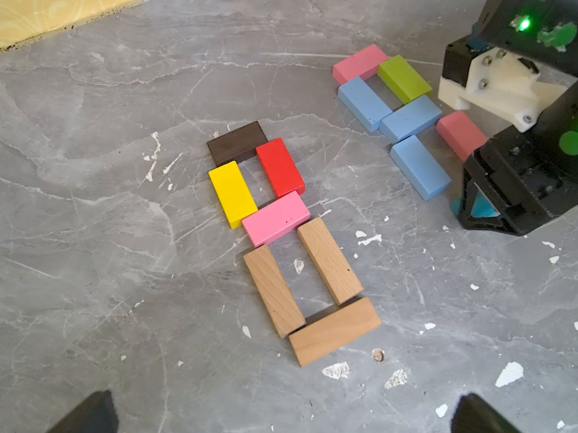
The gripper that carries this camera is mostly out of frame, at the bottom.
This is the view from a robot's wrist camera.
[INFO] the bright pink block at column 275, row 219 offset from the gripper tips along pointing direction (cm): 22.6
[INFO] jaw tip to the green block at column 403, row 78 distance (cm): 37.2
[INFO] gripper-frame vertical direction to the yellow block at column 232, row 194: down
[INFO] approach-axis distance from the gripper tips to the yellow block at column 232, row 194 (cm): 24.9
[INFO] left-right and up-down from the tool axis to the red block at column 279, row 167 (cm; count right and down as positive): 0.2, 3.0
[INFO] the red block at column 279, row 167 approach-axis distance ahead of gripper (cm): 26.9
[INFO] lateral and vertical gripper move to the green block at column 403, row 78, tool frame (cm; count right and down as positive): 13.9, -4.0
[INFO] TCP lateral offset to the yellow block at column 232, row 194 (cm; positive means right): -4.4
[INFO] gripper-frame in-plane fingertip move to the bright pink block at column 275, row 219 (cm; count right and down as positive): -0.2, 6.3
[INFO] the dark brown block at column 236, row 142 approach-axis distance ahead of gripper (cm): 29.5
